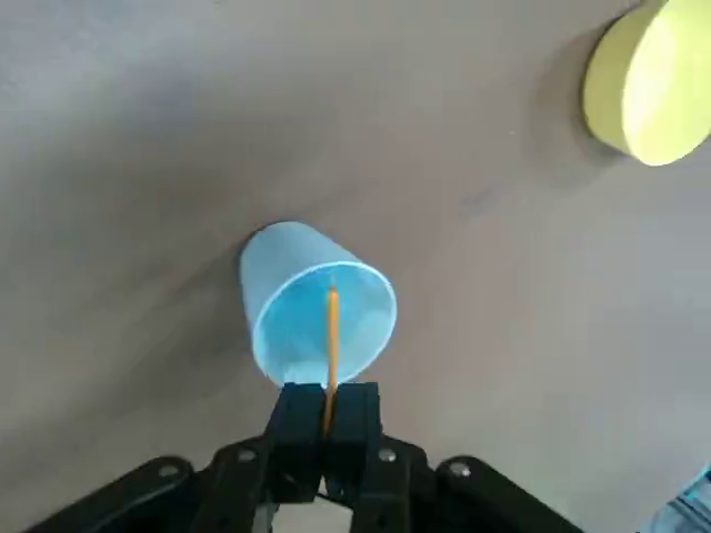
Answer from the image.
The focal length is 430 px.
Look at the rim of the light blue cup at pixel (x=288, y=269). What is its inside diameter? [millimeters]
approximately 69 mm
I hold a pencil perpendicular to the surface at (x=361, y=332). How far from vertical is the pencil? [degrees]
approximately 84°
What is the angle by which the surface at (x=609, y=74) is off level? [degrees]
approximately 74°
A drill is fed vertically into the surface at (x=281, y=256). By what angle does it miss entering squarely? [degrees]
approximately 83°
